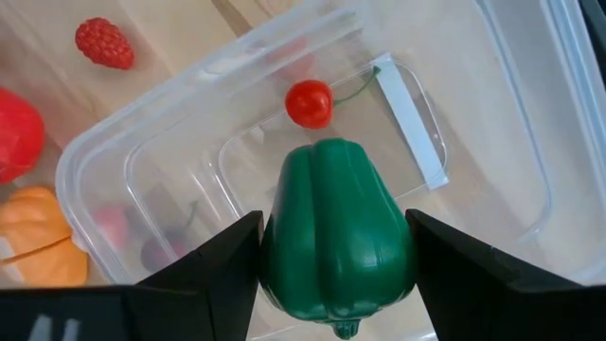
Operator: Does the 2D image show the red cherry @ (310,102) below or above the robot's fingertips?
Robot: Above
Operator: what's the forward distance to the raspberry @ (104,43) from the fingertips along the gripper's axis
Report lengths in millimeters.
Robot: ~80 millimeters
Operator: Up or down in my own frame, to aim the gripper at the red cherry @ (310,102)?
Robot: Up
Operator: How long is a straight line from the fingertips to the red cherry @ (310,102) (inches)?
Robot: ~3 inches
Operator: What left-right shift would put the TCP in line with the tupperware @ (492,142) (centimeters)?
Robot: Right by 10 centimeters
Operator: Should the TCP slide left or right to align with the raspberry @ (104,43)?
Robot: Left
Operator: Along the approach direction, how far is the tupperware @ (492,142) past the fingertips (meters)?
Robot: ~0.08 meters
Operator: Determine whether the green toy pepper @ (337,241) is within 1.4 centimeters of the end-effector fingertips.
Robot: Nope
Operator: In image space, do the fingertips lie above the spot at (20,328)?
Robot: Yep
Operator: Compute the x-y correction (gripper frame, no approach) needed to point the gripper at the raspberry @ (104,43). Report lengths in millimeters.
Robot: Left by 120 millimeters, then up by 62 millimeters
